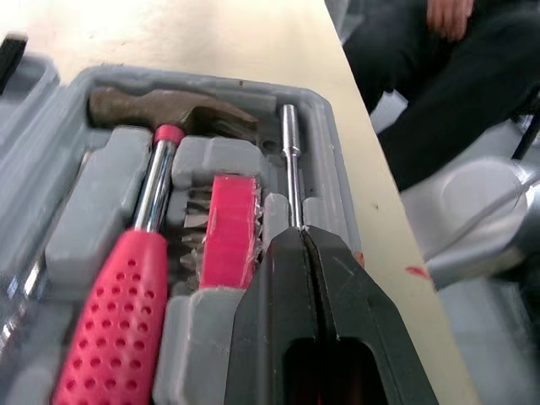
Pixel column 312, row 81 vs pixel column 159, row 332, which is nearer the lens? pixel column 159, row 332
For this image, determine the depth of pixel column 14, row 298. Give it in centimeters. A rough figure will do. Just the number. 9
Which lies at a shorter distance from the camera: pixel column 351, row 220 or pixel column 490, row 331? pixel column 351, row 220
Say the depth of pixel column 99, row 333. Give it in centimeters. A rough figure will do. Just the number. 8
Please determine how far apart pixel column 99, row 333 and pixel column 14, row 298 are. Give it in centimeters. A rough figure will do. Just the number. 3
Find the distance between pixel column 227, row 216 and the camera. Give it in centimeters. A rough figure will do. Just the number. 11
